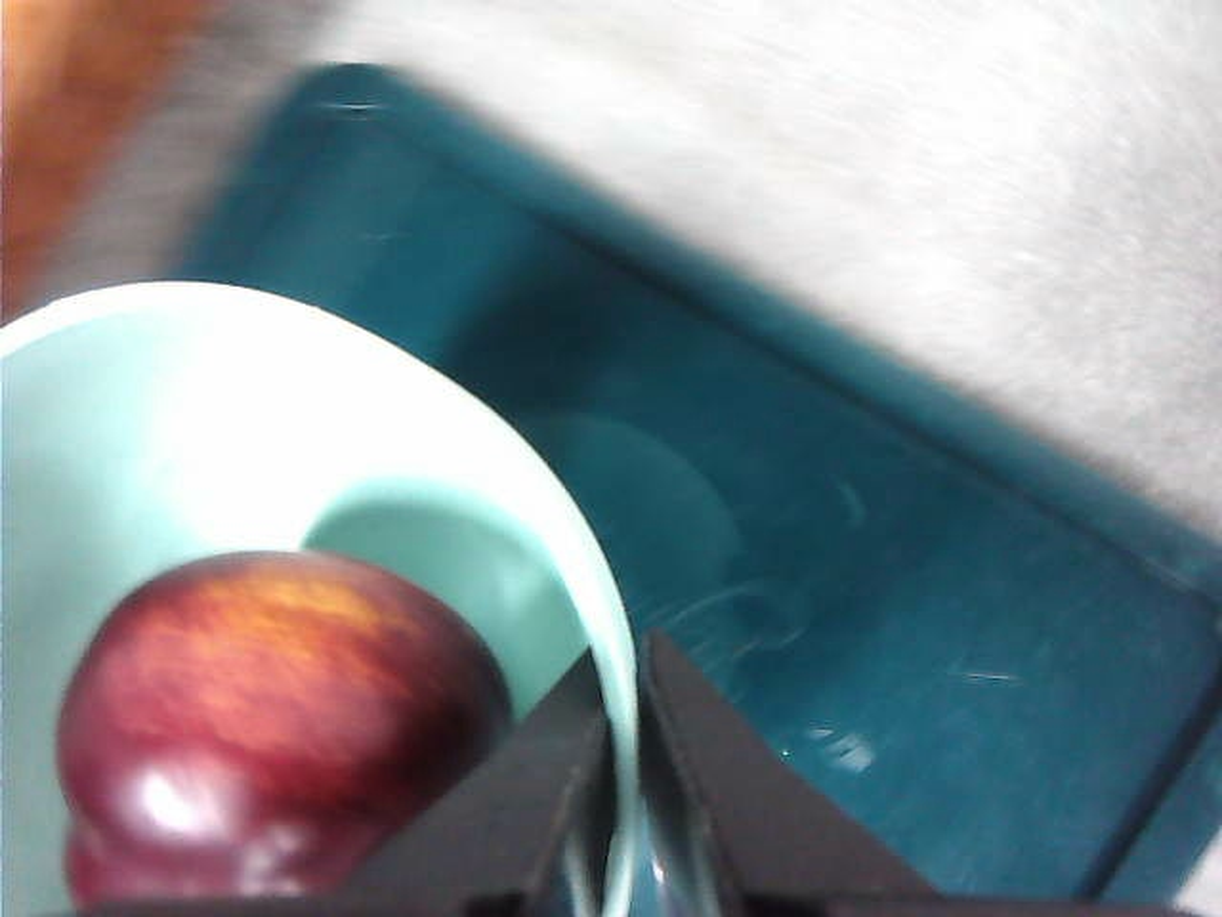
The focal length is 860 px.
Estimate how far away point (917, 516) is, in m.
0.188
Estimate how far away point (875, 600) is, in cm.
18.9
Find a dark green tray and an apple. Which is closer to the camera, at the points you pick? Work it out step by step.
Dark green tray: pixel (961, 629), depth ≈ 18.5 cm
Apple: pixel (270, 707), depth ≈ 10.4 cm
Compare the depths: 10.4 < 18.5
Closer: apple
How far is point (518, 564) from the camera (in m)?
0.144
